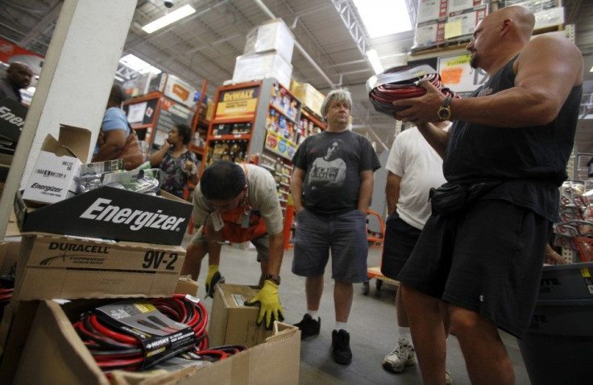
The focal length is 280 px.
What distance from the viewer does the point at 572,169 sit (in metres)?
5.48

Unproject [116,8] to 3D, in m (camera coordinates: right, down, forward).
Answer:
(-0.96, -0.98, 1.52)

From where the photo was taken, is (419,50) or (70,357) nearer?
(70,357)

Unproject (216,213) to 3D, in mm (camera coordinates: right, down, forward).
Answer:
(-423, 109, 1503)

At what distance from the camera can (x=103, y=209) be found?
28.6 inches

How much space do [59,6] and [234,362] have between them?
37.2 ft

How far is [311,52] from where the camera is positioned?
26.3ft

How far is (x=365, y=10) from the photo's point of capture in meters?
6.12

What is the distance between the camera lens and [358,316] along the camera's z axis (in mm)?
2117

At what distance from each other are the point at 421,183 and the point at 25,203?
1.58 metres

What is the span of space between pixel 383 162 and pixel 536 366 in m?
2.87

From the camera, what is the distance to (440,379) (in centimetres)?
93

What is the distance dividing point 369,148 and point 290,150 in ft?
12.0

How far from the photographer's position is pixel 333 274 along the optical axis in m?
1.55

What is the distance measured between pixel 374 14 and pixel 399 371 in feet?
22.5

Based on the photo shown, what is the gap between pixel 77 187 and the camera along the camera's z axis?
0.88 meters

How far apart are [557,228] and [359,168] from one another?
93.2 inches

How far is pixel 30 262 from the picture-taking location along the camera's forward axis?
0.64 meters

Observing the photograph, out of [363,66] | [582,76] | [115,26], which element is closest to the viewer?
[582,76]

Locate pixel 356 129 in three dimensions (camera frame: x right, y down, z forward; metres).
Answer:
(2.45, -2.58, 11.62)

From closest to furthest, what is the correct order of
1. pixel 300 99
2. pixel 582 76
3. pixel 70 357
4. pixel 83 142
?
pixel 70 357
pixel 582 76
pixel 83 142
pixel 300 99

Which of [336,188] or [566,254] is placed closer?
[336,188]

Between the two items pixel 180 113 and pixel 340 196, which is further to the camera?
pixel 180 113
